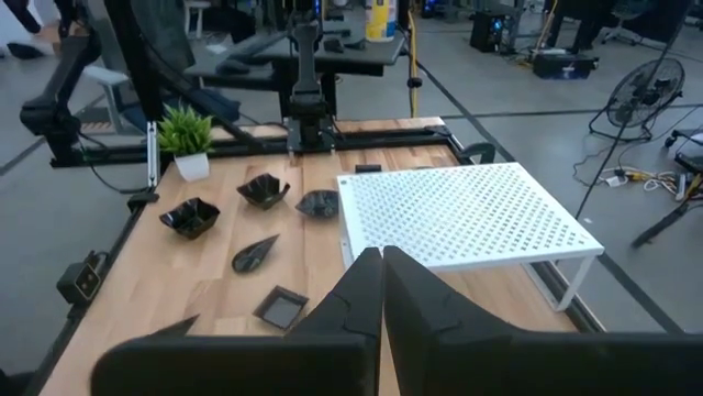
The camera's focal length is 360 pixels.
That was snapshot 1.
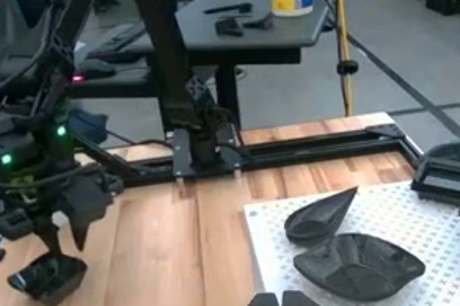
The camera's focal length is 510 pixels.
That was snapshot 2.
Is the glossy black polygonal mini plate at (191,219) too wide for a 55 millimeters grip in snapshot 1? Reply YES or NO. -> YES
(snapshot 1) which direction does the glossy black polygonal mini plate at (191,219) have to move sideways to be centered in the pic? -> right
